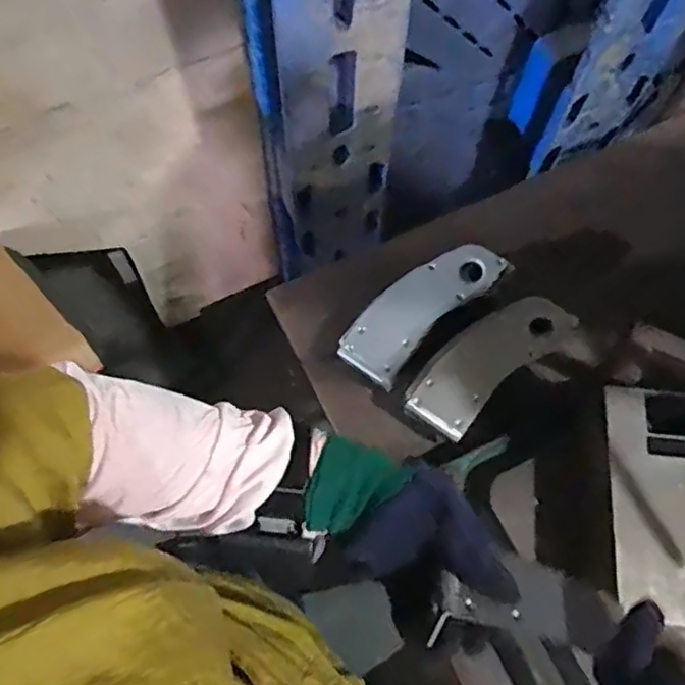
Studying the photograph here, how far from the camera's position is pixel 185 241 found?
3.659 ft

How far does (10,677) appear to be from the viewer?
0.203 metres

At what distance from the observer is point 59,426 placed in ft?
1.179

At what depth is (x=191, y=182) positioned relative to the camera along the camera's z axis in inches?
40.30

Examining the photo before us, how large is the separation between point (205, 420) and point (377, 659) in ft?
3.334

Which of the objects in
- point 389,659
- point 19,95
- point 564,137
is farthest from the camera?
point 389,659

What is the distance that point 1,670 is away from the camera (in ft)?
0.660

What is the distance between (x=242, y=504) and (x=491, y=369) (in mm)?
309

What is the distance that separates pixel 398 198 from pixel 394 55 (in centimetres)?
47.9

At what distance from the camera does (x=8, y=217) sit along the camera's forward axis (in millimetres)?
891

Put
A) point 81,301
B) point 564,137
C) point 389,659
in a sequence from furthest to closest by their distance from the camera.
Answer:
1. point 81,301
2. point 389,659
3. point 564,137

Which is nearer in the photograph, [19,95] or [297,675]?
[297,675]

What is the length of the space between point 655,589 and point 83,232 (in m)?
0.881

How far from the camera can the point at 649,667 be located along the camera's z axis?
35.6 centimetres

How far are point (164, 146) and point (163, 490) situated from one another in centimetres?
67.7

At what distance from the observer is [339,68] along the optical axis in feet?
2.283

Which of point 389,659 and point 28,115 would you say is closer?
point 28,115

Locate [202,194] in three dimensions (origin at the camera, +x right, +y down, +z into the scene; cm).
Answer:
(-22.9, -24.2, 105.0)

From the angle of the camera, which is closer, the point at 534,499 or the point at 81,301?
the point at 534,499

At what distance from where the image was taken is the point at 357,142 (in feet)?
2.645

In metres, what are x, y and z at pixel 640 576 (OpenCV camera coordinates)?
(0.226, 0.178, 0.489)

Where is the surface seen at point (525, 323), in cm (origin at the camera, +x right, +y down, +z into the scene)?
(18.2, -1.9, 63.9)

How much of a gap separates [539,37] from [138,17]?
0.575m
